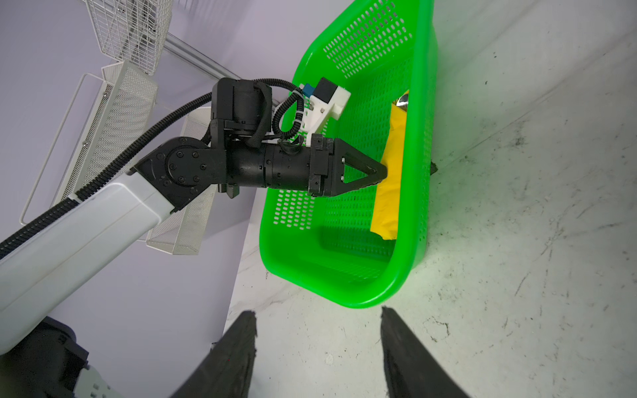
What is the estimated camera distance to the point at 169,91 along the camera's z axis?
0.609 meters

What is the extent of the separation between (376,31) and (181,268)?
2.200ft

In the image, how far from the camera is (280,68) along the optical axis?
2.034ft

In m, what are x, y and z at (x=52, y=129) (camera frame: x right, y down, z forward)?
(-0.545, -0.123, 0.465)

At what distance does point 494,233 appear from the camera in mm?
210

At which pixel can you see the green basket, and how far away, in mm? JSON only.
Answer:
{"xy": [344, 293], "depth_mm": 217}

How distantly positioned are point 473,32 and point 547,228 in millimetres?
234

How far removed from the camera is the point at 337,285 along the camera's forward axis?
0.232 meters

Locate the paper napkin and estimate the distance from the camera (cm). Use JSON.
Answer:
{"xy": [389, 186], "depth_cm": 28.4}

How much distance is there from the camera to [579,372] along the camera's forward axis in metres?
0.154

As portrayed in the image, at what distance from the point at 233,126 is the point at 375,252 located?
0.230 metres

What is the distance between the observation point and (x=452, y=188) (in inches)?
9.82

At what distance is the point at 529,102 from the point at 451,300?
0.195m

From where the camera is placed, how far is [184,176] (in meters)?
0.229

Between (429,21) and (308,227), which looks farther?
(308,227)

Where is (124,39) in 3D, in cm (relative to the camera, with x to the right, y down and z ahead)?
(-45.3, -34.3, 53.4)

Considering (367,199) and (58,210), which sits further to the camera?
(367,199)

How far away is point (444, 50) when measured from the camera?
0.997 ft

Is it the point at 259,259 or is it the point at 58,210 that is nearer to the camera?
the point at 58,210
